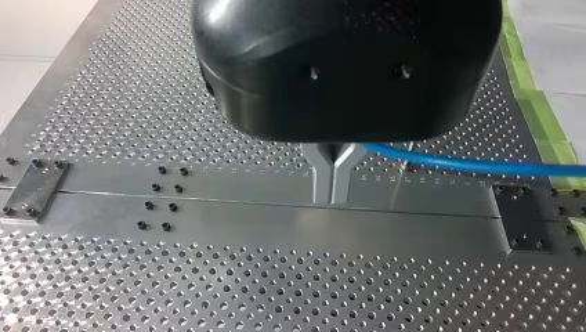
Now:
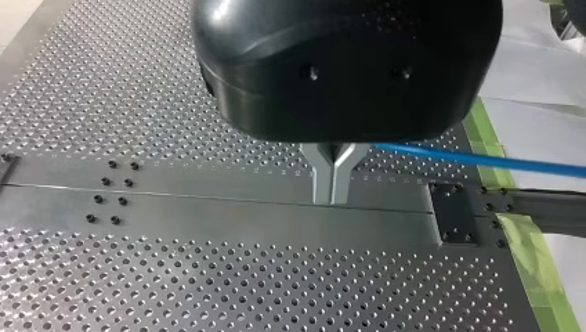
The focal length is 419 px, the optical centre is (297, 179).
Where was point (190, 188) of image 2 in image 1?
[239, 194]
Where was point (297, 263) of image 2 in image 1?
[353, 272]
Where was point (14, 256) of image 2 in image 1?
[68, 264]
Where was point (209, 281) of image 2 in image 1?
[262, 290]
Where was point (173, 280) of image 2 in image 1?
[225, 288]
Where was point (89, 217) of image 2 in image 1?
[140, 224]
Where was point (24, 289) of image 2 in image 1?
[78, 297]
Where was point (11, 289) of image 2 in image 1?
[66, 297]
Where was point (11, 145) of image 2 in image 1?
[64, 152]
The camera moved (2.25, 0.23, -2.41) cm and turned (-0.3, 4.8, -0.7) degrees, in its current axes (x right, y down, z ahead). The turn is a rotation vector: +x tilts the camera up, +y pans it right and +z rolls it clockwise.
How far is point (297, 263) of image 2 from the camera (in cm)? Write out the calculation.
Match in image 1: (353, 272)
Lens distortion: small
Corrected for the turn = (353, 272) rotated by (0.3, -4.8, 0.7) degrees = (316, 269)
Disparity in x = 316 - 297 = 19 px
Pixels from centre = 316 - 297 = 19 px
Depth = (focal length * move right - pixels from centre * move ahead) / disparity = (419 * 2.25 - 19 * (-2.41)) / 19 = (942.75 - (-45.79)) / 19 = 988.54 / 19 = 52.0 cm
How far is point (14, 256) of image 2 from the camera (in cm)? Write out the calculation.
Match in image 1: (68, 264)
Lens distortion: small
Corrected for the turn = (68, 264) rotated by (0.3, -4.8, 0.7) degrees = (19, 263)
Disparity in y = 263 - 256 = 7 px, too small to triangulate
Depth by eye ~ 48.7 cm
